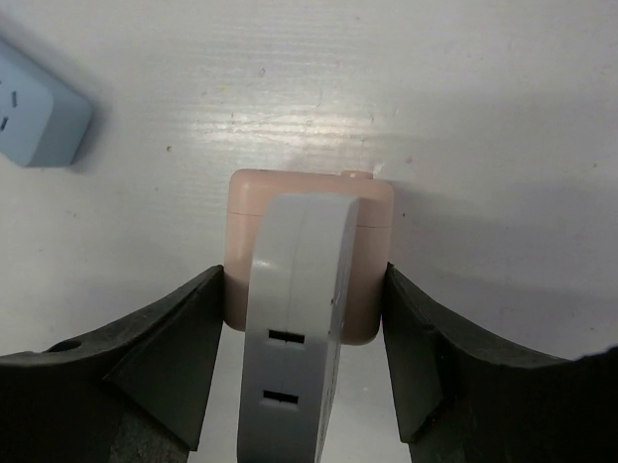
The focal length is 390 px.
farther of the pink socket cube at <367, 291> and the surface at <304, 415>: pink socket cube at <367, 291>
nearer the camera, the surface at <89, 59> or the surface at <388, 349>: surface at <388, 349>
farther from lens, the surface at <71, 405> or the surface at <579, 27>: surface at <579, 27>
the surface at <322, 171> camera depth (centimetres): 18
